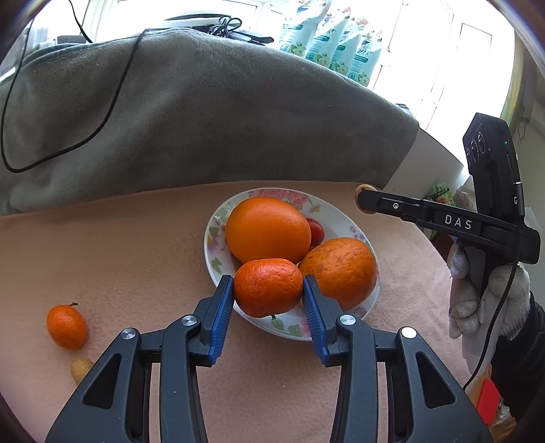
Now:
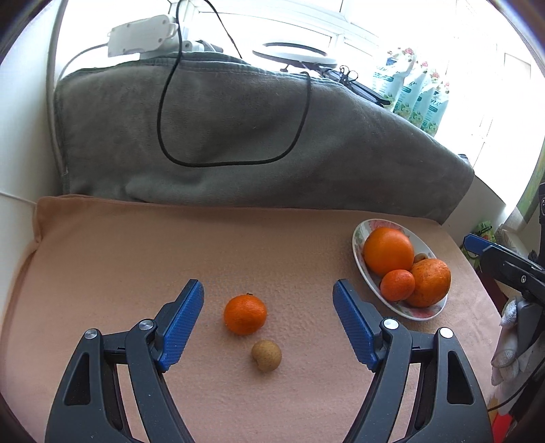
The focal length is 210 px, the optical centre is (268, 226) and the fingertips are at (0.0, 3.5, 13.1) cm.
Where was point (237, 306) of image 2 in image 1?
[50, 319]
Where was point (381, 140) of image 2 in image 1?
[246, 81]
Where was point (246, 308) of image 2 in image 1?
[53, 321]
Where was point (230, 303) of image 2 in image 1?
[48, 315]
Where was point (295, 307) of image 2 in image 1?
[125, 319]
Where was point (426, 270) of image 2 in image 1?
[321, 260]
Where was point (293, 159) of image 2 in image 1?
[121, 132]
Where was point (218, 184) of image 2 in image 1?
[61, 180]
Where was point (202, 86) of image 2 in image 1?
[30, 87]
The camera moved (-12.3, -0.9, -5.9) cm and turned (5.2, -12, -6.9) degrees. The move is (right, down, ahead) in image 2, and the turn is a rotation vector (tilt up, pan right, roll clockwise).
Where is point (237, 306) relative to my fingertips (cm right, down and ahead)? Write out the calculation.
Match in image 1: (50, 319)
Lens distortion: too large to triangulate
Depth ≈ 15.9 cm
Right of the camera ≈ -2.5 cm
Down from the camera ≈ 6.5 cm
From the fingertips = (right, down, depth) - fingertips = (-2.5, 6.5, 15.9) - (0.0, 3.5, 13.1) = (-2.5, 3.0, 2.8) cm
Would the fingertips close on that exact spot? no
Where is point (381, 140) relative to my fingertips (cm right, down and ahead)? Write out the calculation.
Match in image 1: (246, 81)
Lens distortion: too large to triangulate
Depth ≈ 24.0 cm
Right of the camera ≈ 15.5 cm
Down from the camera ≈ -11.7 cm
From the fingertips = (right, down, depth) - fingertips = (15.5, -11.7, 24.0) - (0.0, 3.5, 13.1) = (15.5, -15.2, 10.9) cm
Would the fingertips close on that exact spot? no
